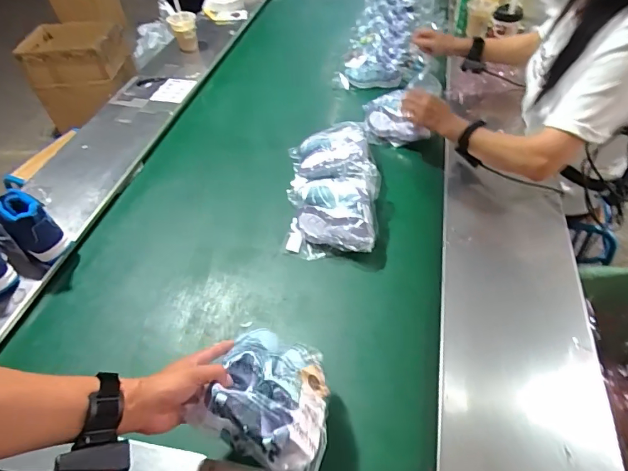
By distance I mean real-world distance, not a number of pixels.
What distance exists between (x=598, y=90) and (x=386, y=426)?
2.359ft

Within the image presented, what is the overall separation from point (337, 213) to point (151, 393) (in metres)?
0.509

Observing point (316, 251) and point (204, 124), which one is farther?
point (204, 124)

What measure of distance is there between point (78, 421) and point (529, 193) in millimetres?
922

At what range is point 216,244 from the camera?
3.193 feet

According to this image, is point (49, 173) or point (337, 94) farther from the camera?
point (337, 94)

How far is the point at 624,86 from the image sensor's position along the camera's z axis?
29.43 inches

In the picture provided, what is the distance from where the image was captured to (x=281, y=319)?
2.574 feet

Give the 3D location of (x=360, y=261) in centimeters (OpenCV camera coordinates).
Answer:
(9.9, 5.5, 87.8)

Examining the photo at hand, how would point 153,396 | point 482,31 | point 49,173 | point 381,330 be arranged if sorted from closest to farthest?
point 153,396 → point 381,330 → point 49,173 → point 482,31

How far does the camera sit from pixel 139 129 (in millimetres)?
1192

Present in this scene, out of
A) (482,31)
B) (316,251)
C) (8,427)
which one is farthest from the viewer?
(482,31)

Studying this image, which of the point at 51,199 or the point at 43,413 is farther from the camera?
the point at 51,199

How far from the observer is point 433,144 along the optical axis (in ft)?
3.574

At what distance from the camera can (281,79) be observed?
145.2cm

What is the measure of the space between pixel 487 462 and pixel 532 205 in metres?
0.539

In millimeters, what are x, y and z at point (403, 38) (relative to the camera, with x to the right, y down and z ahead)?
(305, -666, 1401)

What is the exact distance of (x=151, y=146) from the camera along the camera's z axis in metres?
1.160

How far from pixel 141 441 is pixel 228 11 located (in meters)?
1.590

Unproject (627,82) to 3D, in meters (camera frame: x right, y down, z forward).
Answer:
(0.568, -0.277, 0.743)

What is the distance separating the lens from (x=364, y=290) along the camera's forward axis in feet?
2.683

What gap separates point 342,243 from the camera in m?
0.853

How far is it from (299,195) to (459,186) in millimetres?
402
